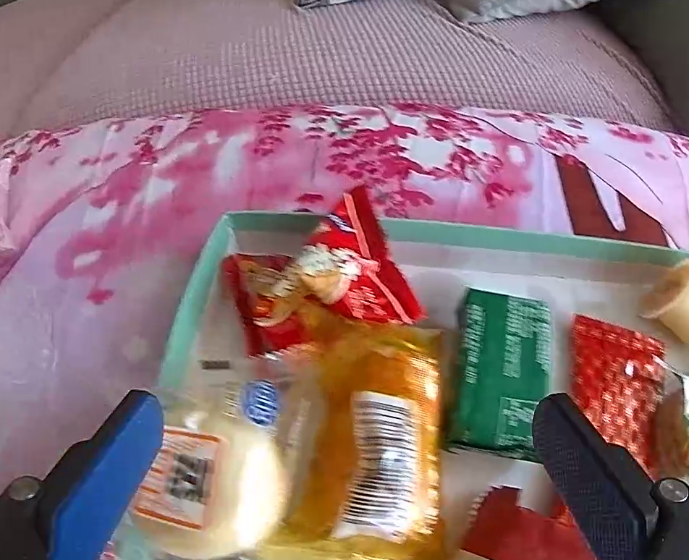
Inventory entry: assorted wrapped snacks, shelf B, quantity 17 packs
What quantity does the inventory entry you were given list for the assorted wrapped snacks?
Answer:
The entry lists 17 packs.
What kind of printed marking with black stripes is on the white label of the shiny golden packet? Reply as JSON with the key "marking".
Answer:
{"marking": "barcode"}
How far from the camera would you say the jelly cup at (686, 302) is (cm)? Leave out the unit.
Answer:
18.2
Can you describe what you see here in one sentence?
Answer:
Between my two gripper fingers and beyond them is a shallow box of wrapped snacks, resting on a flowery cloth.
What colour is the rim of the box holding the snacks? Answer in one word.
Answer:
Green
